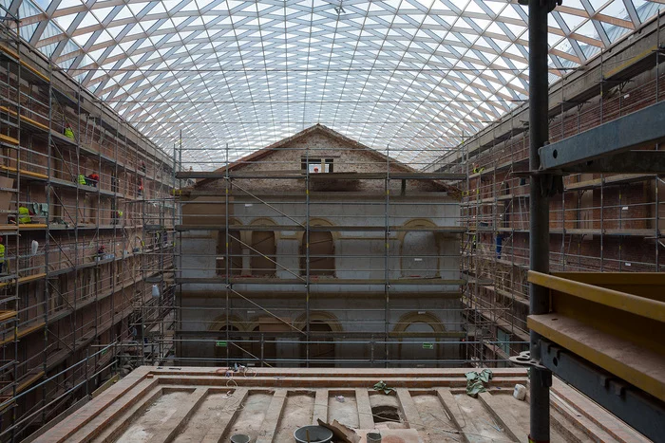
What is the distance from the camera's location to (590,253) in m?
17.6

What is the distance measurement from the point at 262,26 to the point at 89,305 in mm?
19684

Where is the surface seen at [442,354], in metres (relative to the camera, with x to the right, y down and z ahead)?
(4.37, 5.30, 17.91)

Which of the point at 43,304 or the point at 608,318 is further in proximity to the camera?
the point at 43,304

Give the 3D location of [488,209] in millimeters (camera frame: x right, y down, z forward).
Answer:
(11246, -889, 32344)

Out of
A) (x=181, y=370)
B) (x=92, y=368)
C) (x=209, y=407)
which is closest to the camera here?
(x=209, y=407)

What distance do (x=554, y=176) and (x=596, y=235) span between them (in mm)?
15215

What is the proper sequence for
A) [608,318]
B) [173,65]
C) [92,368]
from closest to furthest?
[608,318]
[92,368]
[173,65]

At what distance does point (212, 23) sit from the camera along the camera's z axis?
1069 inches

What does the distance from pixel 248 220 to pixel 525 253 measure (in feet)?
51.2

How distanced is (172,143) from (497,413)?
142 ft

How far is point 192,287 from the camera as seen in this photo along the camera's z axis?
58.1 ft

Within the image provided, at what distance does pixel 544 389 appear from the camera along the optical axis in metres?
4.38

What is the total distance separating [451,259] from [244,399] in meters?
11.1

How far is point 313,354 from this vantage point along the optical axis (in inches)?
709

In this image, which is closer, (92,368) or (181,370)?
(181,370)

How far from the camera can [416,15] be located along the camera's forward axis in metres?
26.6

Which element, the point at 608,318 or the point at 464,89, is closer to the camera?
the point at 608,318

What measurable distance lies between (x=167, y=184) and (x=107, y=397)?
30.2 m

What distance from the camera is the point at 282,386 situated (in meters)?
10.1

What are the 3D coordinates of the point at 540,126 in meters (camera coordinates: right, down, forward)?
(1.97, -0.90, 4.27)

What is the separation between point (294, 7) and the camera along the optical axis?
89.7 feet

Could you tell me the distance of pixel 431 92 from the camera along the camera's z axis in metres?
35.2
